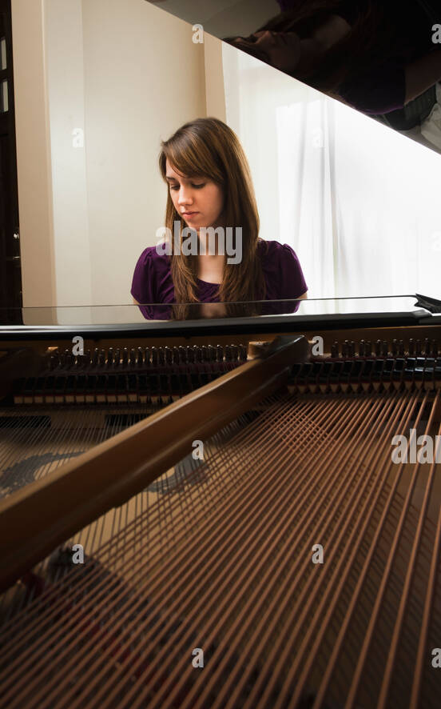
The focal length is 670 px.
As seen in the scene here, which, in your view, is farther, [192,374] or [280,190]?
[280,190]

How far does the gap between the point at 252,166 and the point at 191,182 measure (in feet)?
8.16

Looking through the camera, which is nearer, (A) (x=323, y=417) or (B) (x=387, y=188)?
(A) (x=323, y=417)

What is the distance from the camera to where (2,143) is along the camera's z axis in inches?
186

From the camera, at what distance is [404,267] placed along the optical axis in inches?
178

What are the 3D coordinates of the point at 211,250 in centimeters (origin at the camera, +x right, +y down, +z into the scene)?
(-4, -41, 265)

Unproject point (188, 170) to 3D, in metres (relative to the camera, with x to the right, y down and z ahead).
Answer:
(-0.12, -0.71, 2.55)

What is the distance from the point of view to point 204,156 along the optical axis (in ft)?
8.33

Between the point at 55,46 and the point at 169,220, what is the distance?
7.54 feet

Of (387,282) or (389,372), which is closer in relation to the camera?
(389,372)

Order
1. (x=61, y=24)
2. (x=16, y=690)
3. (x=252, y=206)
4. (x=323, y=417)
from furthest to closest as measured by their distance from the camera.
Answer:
(x=61, y=24), (x=252, y=206), (x=323, y=417), (x=16, y=690)

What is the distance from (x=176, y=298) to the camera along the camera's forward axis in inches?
106

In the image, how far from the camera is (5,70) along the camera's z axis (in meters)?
4.62

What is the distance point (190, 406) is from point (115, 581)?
31 centimetres

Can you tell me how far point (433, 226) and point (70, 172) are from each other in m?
2.42

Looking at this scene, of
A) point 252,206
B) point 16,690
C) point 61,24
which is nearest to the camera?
point 16,690

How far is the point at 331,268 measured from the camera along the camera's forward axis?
4.74m

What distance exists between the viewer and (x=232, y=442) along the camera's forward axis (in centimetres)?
119

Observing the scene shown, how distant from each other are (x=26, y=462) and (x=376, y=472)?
0.62 m

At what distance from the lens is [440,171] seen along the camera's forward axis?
4.21 meters

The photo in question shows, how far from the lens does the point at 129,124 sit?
4.94 meters

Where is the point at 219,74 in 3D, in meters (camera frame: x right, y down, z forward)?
(-0.01, -2.18, 5.06)

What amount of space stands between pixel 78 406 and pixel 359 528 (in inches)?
29.1
